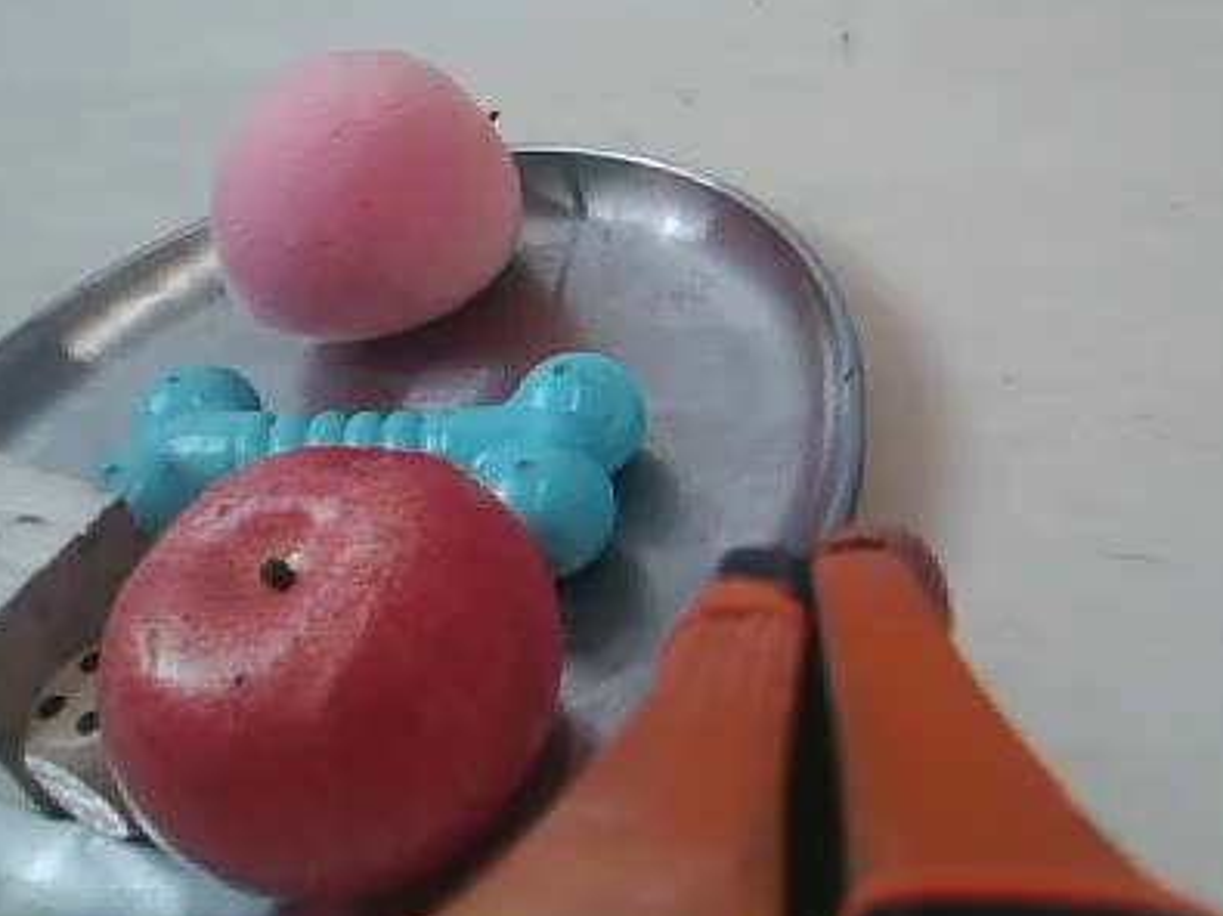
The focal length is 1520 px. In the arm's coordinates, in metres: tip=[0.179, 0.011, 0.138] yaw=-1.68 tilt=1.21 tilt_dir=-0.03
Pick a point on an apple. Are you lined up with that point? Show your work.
Apple: at (332, 663)
Going straight down, the gripper lands: below the image
Gap right in the image ≈ -0.094 m
Gap up in the image ≈ 0.070 m
Image right, in the arm's axes = (cos(yaw), sin(yaw)) = (cos(-1.68), sin(-1.68)) = (-0.109, -0.994)
Image up, in the arm's axes = (-sin(yaw), cos(yaw)) = (0.994, -0.109)
Move = gap right × image right + gap up × image up = -0.094 × (-0.109, -0.994) + 0.070 × (0.994, -0.109) = (0.080, 0.086) m
New position = tip + move = (0.179, 0.011) + (0.080, 0.086) = (0.259, 0.097) m
Length of the move = √(0.080² + 0.086²) = 0.117 m
Lined up (within 0.02 m)? 0.117 ≥ 0.02, so no
